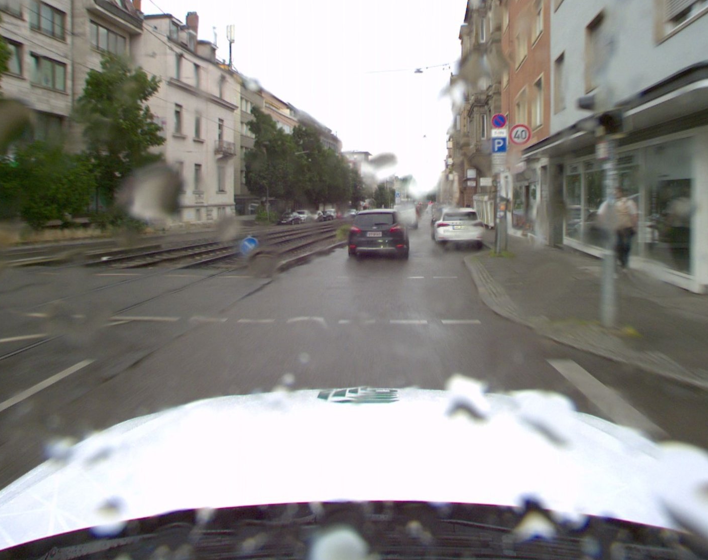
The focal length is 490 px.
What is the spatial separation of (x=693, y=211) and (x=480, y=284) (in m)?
3.56

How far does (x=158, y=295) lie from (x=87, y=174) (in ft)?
59.3

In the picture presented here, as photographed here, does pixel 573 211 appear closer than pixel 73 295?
No

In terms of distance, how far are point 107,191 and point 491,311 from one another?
89.0 ft

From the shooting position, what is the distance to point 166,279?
431 inches

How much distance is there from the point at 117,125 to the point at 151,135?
3.44 metres

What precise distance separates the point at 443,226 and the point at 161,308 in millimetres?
11427

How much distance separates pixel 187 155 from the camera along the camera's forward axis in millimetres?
37213

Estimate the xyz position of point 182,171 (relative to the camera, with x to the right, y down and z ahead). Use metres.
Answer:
(-13.31, -8.38, 36.99)

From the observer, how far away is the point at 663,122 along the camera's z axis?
26.1 ft

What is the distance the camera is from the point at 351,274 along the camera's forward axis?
1145 centimetres

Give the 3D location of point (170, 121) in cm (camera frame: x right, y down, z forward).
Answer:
(-1350, -1154, 3456)

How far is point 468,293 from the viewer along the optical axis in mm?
8718

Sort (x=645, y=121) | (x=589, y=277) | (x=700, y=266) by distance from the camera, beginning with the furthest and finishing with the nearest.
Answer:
(x=589, y=277), (x=645, y=121), (x=700, y=266)

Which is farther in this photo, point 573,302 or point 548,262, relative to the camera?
point 548,262

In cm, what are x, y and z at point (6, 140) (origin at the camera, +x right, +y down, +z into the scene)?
(-1892, -755, 2563)

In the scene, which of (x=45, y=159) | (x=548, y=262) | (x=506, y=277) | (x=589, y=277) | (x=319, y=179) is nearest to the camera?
(x=589, y=277)

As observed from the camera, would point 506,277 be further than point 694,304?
Yes

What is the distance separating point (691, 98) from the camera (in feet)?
19.7

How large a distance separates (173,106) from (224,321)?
32.8m

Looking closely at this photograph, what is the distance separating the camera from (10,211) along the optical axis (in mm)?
21783

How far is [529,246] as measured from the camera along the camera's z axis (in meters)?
16.4

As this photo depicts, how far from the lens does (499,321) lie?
6.71m
